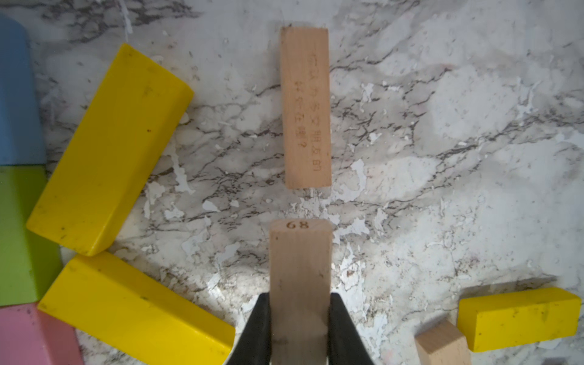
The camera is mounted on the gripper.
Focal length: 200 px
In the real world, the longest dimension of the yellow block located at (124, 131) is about 0.09 m.
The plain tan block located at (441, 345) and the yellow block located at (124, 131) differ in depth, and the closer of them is the yellow block.
